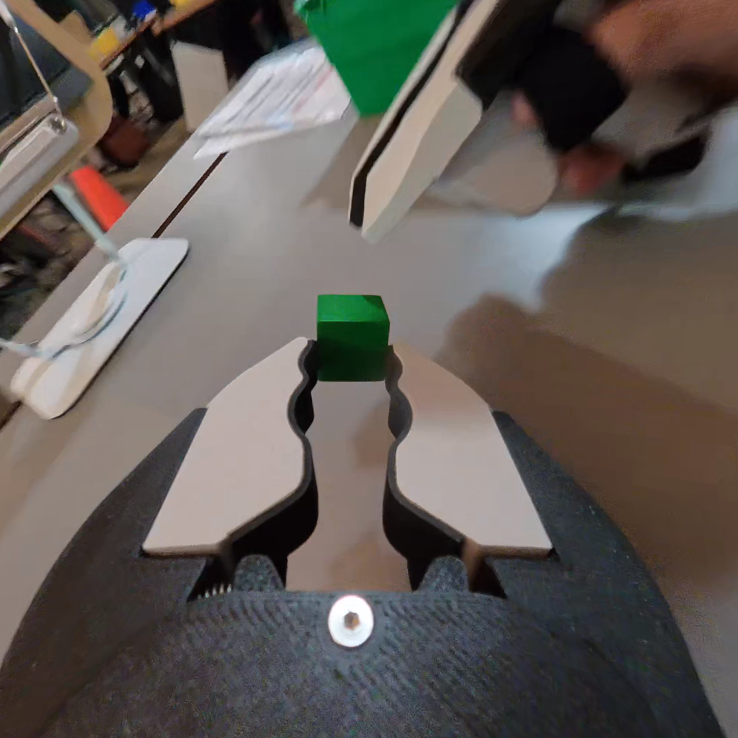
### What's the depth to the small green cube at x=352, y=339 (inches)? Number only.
5.1

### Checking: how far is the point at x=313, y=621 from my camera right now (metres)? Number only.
0.050

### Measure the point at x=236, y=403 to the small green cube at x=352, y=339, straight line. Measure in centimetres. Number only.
4.8

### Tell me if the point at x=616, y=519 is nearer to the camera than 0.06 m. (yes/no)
No.

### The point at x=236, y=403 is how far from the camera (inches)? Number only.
3.7

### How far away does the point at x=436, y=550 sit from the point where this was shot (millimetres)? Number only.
69

